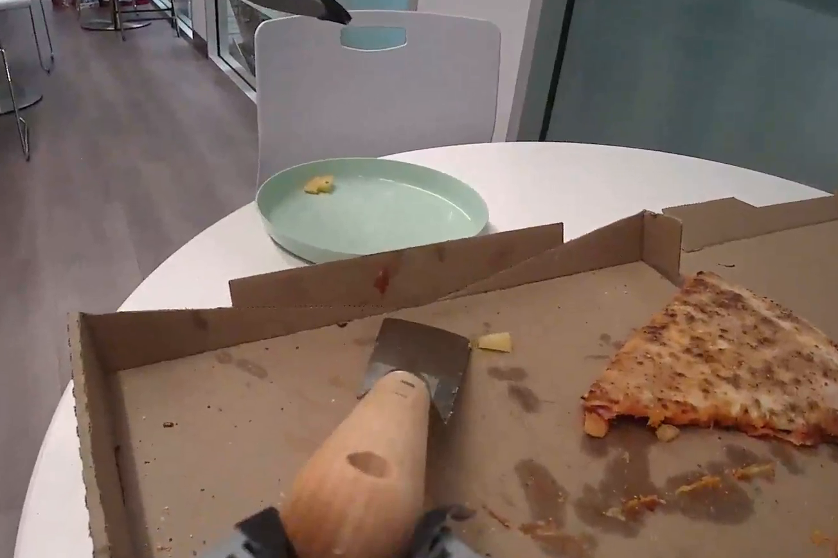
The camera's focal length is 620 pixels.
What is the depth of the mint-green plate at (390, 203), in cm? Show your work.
Physical size ≈ 17.9 cm
Opposite edges: (263, 221), (469, 186)
Size in pixels = √((469 - 263)² + (221 - 186)²) = 209 px
Distance = focal length × physical size / size in pixels = 620 × 17.9 / 209 = 53.1 cm
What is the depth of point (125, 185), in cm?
238.5
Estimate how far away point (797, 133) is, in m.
0.820
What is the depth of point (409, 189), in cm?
55.8
